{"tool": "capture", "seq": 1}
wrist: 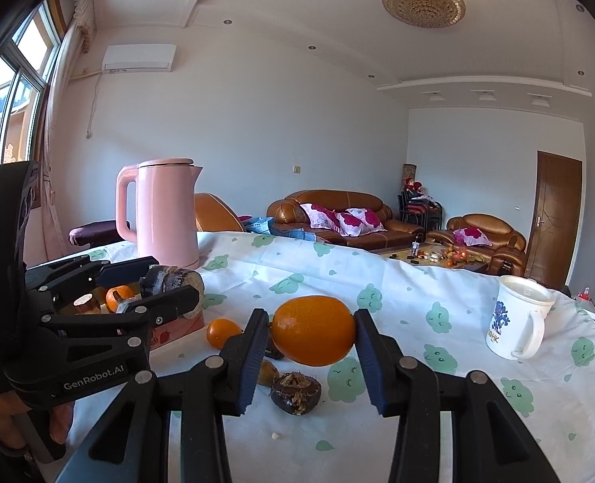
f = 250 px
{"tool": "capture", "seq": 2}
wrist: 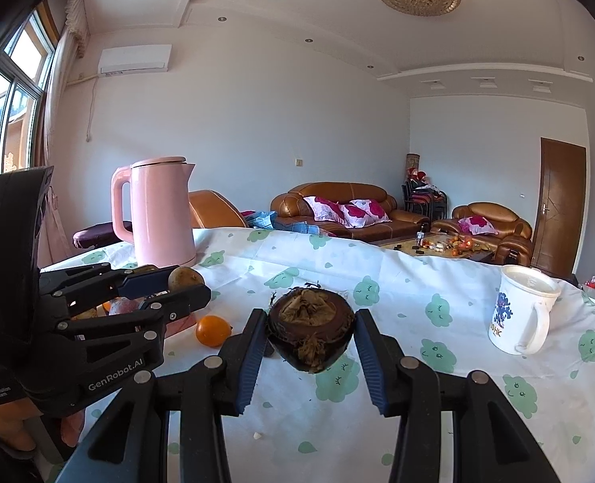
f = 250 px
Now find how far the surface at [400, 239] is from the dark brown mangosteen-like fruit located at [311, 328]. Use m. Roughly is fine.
3.0
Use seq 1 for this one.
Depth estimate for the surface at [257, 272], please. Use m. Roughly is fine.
0.5
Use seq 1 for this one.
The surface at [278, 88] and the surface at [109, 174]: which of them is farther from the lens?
surface at [278, 88]
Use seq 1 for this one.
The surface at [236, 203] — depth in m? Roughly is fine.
2.7
